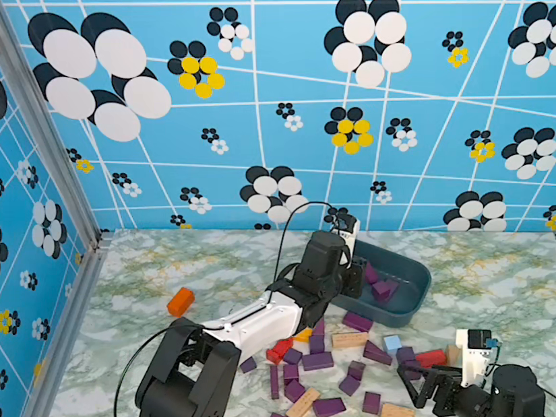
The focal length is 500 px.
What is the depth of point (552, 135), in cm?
105.1
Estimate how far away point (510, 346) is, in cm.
102.8
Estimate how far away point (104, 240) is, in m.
1.25
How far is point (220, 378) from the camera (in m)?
0.56
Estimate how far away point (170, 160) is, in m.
1.11
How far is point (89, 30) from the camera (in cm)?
89.0
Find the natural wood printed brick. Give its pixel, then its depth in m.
(342, 340), 1.025 m
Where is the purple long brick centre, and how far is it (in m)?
(324, 408), 0.937 m
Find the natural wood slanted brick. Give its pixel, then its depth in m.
(297, 413), 0.926 m
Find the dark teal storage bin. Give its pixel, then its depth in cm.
(413, 277), 110.3 cm
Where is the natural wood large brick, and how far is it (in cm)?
(391, 415), 90.5 cm
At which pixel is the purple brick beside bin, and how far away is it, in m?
(353, 321), 1.060 m
